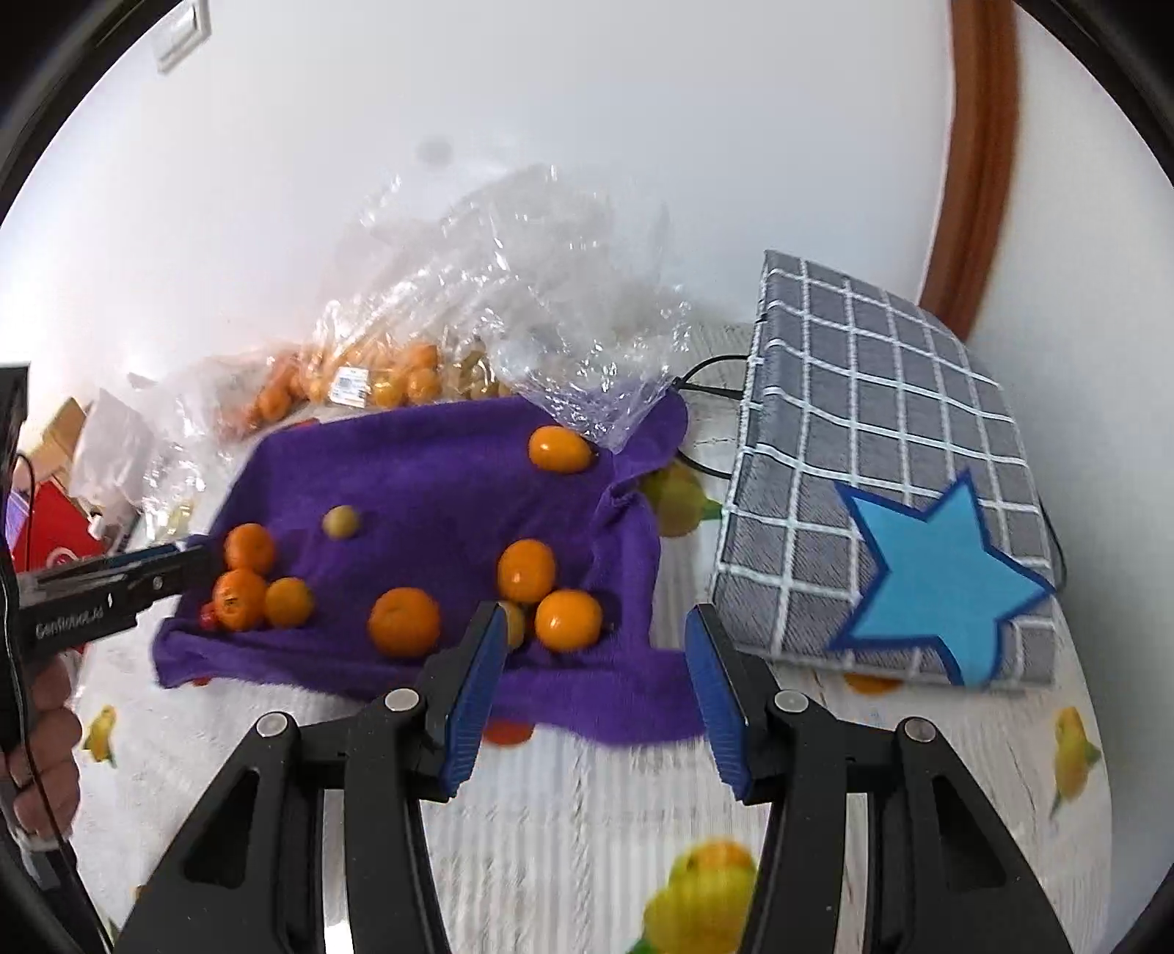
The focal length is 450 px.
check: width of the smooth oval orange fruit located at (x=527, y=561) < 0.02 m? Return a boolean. False
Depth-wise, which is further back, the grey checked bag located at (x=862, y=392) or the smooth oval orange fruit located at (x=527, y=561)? The grey checked bag.
